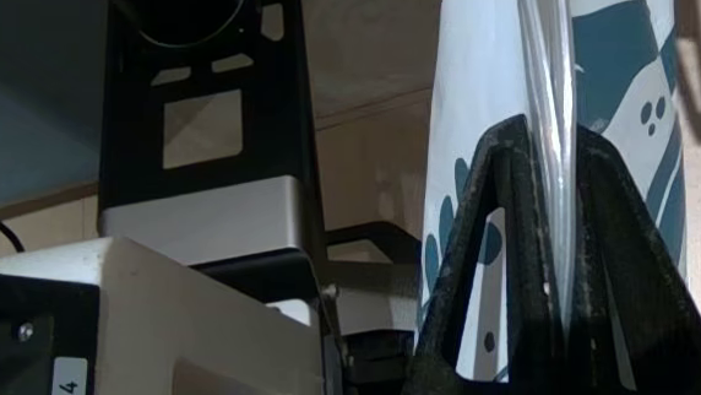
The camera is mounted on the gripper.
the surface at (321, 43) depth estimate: 1339mm.
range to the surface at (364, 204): 1197mm.
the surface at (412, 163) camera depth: 1197mm.
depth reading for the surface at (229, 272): 528mm.
